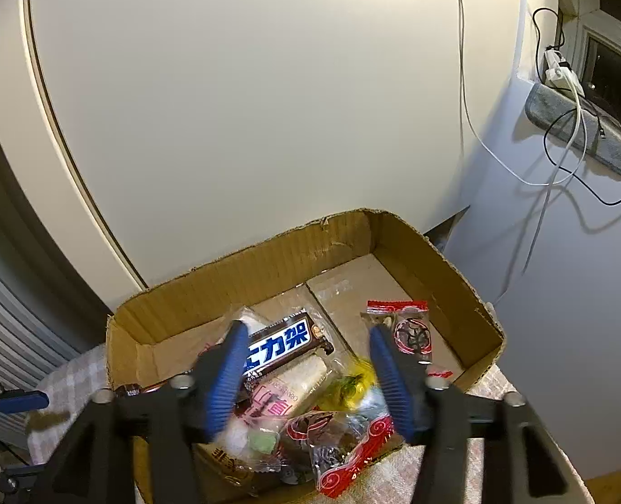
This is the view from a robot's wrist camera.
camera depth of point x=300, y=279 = 10.1 inches.
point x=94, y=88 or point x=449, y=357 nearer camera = Point x=94, y=88.
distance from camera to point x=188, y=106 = 6.2 inches.
